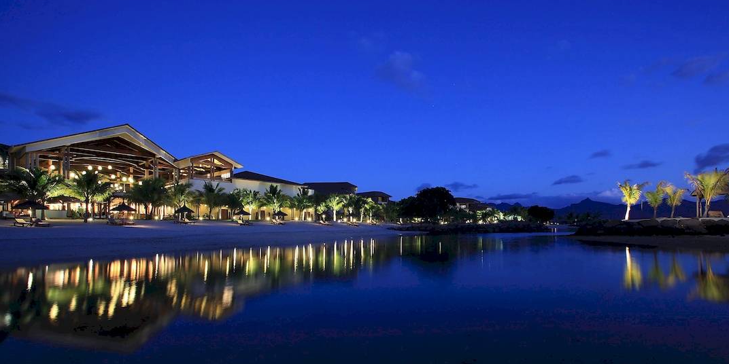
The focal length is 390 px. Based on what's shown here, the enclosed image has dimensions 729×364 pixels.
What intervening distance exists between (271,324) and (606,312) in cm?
948

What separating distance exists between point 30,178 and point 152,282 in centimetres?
3225

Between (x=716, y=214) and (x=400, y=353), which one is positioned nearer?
(x=400, y=353)

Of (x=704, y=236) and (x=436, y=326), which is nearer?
(x=436, y=326)

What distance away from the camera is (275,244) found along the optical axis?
38.7 meters

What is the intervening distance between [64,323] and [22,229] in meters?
27.1

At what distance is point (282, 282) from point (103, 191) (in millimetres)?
39124

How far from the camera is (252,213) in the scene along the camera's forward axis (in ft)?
236

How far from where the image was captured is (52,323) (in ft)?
31.5

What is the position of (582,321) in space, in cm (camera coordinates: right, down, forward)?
(578, 371, 1037)

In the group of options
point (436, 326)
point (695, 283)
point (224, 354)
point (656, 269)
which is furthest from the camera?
point (656, 269)

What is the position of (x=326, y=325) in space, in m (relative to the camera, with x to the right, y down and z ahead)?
(-0.96, 3.66, 9.95)

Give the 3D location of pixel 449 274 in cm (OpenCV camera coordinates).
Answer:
(432, 468, 1980)

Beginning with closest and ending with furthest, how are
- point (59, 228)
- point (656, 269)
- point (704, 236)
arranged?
point (656, 269) < point (59, 228) < point (704, 236)

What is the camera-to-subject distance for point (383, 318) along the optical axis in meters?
10.7

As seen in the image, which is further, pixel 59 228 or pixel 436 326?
pixel 59 228

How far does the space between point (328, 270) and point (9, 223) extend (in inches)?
1261

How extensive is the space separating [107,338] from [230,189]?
63.7m

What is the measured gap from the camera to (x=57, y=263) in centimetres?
2111

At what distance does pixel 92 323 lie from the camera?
31.4 feet

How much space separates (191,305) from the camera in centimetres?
1174

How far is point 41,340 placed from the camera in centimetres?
837

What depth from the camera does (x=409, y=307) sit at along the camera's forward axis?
477 inches
